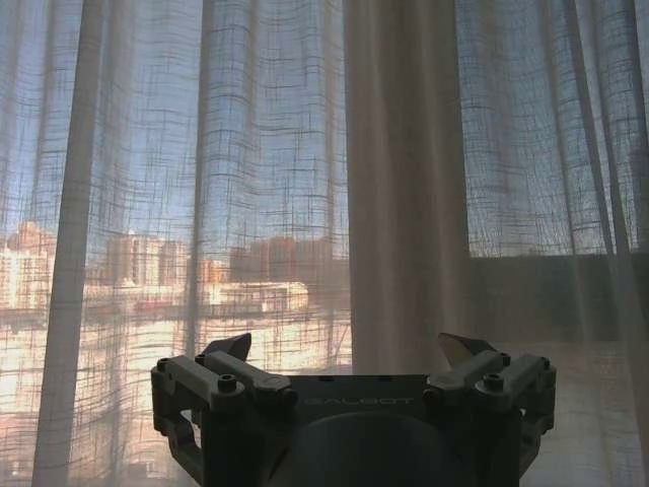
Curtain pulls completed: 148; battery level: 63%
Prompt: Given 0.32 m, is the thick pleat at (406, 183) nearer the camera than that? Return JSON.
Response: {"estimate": false}

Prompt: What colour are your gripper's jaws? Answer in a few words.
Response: Black and dark grey

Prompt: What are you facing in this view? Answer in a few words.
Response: A window with sheer curtains

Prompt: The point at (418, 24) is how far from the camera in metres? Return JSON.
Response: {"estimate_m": 0.666}

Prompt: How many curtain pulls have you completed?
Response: I have completed 148 curtain pulls.

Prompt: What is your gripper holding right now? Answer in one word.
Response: Nothing

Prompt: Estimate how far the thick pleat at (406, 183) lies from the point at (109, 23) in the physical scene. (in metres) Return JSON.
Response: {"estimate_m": 0.571}

